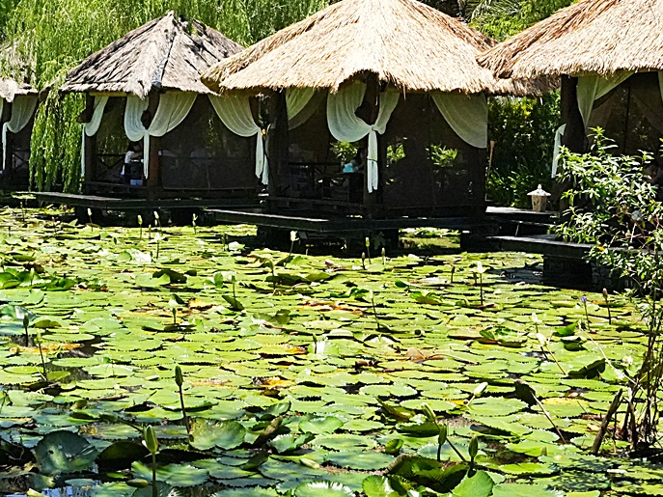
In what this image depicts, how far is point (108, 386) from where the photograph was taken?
253 inches

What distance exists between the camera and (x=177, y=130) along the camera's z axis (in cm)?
1799

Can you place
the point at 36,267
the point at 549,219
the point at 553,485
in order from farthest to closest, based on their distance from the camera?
the point at 549,219, the point at 36,267, the point at 553,485

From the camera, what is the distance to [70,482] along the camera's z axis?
4804 millimetres

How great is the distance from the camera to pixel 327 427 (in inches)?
221

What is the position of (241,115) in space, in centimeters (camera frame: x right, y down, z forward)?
(-140, -209, 1828)

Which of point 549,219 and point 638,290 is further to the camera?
point 549,219

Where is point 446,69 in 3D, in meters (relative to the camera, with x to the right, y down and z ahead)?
(1.44, -2.26, 14.92)

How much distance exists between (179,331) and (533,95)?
26.9 feet

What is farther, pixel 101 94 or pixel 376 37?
pixel 101 94

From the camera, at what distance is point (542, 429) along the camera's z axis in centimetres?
589

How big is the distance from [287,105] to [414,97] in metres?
1.70

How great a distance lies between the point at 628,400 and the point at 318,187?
11.3 meters

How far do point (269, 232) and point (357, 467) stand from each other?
9.68 m

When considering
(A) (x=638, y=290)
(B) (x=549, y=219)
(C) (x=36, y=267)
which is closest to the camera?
(A) (x=638, y=290)

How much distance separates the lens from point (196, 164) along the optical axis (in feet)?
59.5

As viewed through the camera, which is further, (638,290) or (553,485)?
(638,290)

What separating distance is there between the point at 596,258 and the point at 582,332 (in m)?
2.14

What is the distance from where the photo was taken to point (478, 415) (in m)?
6.04

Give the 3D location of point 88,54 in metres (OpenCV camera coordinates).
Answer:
(-4.18, -3.33, 19.68)

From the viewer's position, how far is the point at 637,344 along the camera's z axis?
26.7 ft

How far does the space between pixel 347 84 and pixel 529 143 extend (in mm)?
6214

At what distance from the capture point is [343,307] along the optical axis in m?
9.47
